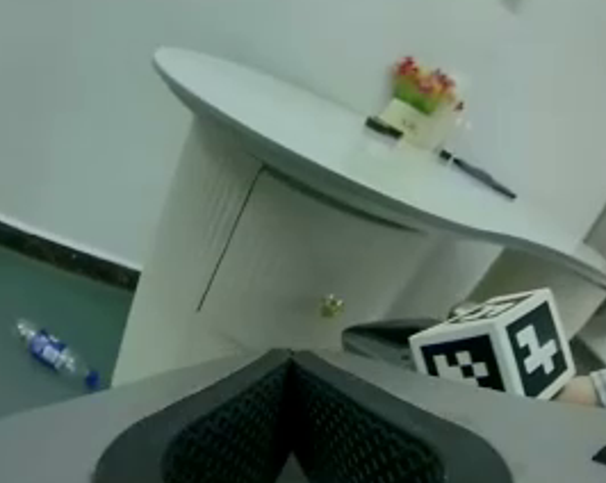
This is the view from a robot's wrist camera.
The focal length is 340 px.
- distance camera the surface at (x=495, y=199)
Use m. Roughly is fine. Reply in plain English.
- The surface at (x=495, y=199) sits 0.64 m from the camera.
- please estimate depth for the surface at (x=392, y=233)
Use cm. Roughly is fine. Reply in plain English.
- The depth of the surface at (x=392, y=233) is 36 cm.
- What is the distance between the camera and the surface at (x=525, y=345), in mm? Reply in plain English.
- Looking through the camera, the surface at (x=525, y=345) is about 195 mm away.
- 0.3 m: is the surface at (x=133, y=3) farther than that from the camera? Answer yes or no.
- Yes.
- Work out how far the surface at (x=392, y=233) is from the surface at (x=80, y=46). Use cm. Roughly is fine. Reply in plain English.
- Taking depth into account, the surface at (x=392, y=233) and the surface at (x=80, y=46) are 79 cm apart.
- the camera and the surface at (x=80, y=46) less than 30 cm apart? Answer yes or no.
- No.
